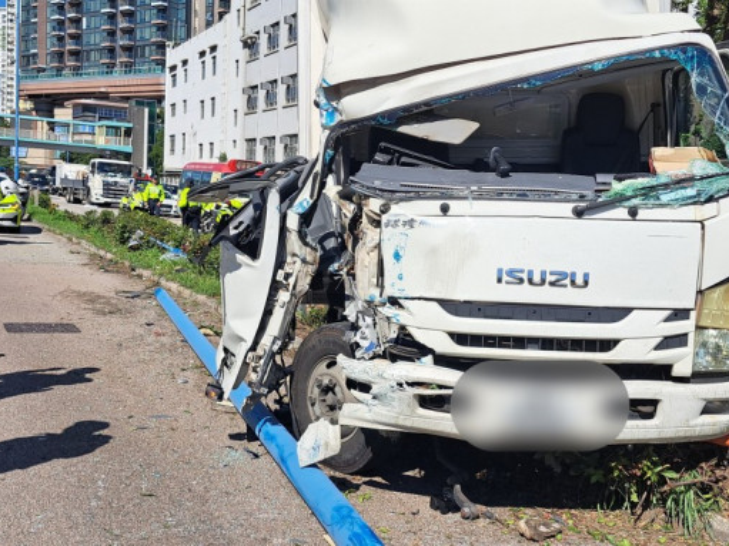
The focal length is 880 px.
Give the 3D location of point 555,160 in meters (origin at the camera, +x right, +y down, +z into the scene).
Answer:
(1.23, -0.72, 5.63)

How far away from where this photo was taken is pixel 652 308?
161 inches

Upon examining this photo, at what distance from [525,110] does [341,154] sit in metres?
1.18

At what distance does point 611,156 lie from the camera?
564cm

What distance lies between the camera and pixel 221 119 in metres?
59.9

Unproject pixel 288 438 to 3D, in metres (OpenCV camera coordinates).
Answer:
(-0.46, 1.01, 5.39)

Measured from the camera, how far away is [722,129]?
4803 mm

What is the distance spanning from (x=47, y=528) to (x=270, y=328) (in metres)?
1.76

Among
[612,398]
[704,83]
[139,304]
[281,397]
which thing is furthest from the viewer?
[139,304]

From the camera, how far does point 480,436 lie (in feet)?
13.8

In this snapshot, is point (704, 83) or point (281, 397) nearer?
point (704, 83)

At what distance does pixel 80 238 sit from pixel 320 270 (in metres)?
16.7

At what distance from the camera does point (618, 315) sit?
408 cm

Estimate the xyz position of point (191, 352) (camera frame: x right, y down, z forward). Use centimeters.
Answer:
(-171, 79, 880)

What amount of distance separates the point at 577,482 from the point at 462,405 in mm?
1217

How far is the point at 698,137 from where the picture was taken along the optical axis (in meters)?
5.11

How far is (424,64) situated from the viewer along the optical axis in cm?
488

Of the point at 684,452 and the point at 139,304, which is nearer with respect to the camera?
the point at 684,452

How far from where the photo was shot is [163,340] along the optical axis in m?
9.44

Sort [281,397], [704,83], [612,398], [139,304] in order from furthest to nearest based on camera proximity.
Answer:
1. [139,304]
2. [281,397]
3. [704,83]
4. [612,398]

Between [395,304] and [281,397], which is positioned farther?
[281,397]

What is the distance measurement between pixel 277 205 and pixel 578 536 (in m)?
2.58

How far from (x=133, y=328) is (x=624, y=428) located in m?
7.10
